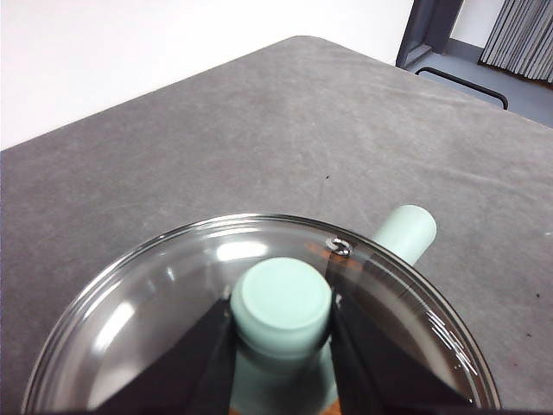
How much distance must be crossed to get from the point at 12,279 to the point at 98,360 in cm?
22.9

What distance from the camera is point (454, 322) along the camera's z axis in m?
0.163

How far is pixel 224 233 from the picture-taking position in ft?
0.638

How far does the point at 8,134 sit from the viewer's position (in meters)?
0.430

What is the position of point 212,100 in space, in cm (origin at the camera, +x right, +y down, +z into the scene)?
(-10.0, -15.3, 56.1)

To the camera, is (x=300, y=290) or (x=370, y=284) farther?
(x=370, y=284)

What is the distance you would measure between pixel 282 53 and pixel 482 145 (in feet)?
1.225

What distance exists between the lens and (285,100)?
0.587 meters

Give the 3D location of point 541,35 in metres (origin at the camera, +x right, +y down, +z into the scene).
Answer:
(1.710, -1.147, 2.597)

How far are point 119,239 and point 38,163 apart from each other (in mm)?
148

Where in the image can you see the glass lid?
(155, 303)

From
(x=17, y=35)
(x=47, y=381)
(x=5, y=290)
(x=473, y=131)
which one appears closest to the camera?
(x=47, y=381)

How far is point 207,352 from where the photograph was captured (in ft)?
0.277

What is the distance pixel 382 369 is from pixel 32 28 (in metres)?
0.472

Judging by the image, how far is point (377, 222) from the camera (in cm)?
42.2

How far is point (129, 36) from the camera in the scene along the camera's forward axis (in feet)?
1.610

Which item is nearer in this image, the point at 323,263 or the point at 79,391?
the point at 79,391

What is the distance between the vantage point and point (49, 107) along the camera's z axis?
45.3 centimetres
